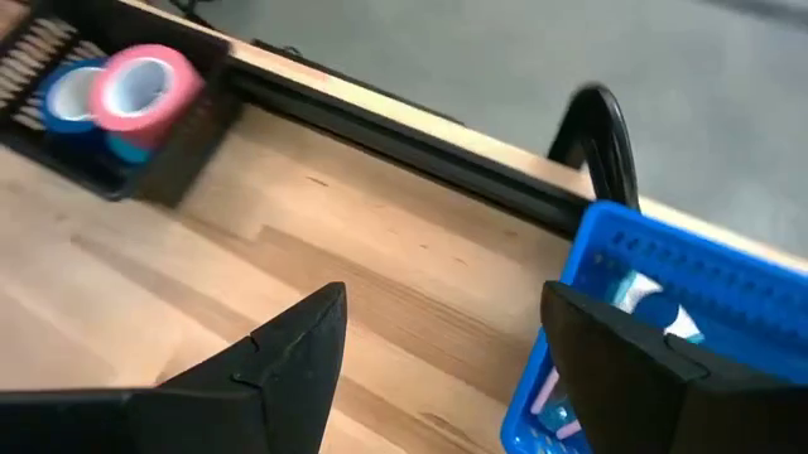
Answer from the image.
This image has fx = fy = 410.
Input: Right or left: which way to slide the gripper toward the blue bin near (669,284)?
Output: For alignment with the blue bin near (669,284), the direction of travel is right.
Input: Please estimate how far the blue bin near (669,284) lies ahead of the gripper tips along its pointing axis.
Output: Depth-wise, along the approach, the blue bin near (669,284) lies in front of the fingers by 8.2 centimeters.
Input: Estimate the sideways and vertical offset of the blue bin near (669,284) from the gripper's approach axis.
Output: To center the blue bin near (669,284) on the tool axis, the gripper moves 11.7 centimeters right and 4.1 centimeters down.
